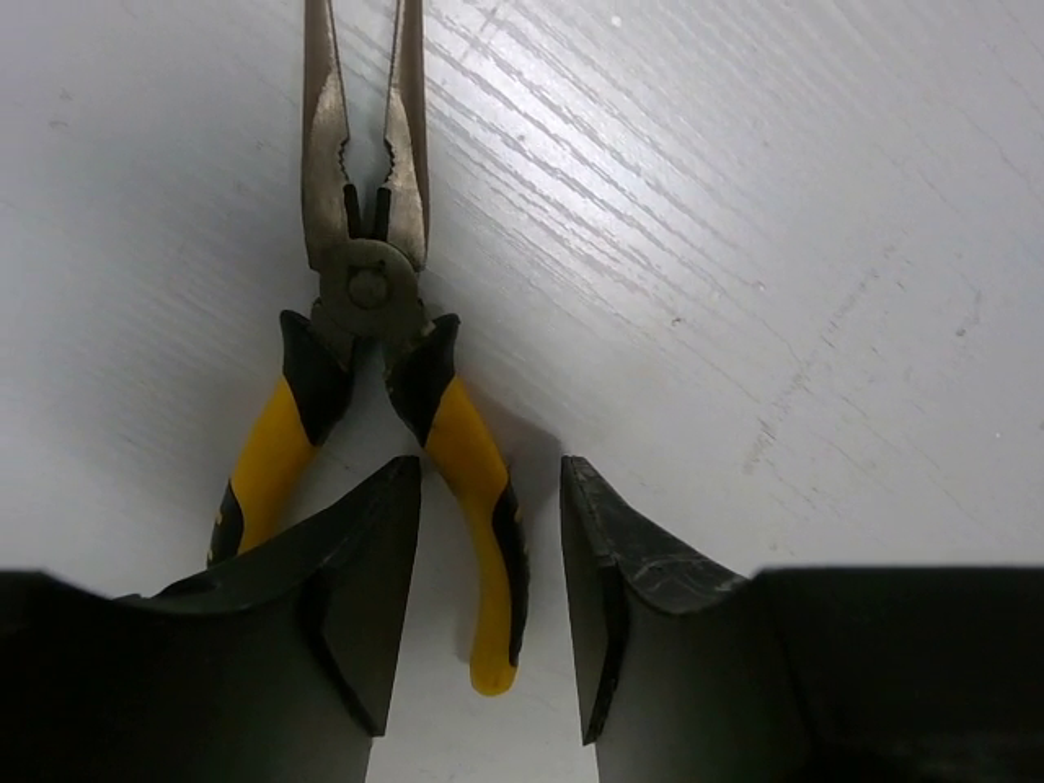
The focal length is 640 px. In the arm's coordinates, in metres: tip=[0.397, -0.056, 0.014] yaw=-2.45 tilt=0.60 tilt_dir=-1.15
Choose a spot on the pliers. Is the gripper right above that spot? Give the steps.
Pliers: pixel (367, 269)
Going straight down, the gripper lands at: (486, 469)
Gap right in the picture: about -0.024 m
Gap up in the picture: about 0.047 m
Picture right, in the arm's axes = (cos(yaw), sin(yaw)) = (cos(-2.45), sin(-2.45)) = (-0.770, -0.638)
Picture up, in the arm's axes = (-sin(yaw), cos(yaw)) = (0.638, -0.770)
Move = gap right * picture right + gap up * picture up = -0.024 * (-0.770, -0.638) + 0.047 * (0.638, -0.770) = (0.048, -0.021) m
Goal = tip + move = (0.397, -0.056) + (0.048, -0.021) = (0.445, -0.077) m
Length of the move = sqrt(0.048^2 + (-0.021)^2) = 0.052 m
Lined up (within 0.02 m)? 0.052 >= 0.02, so no
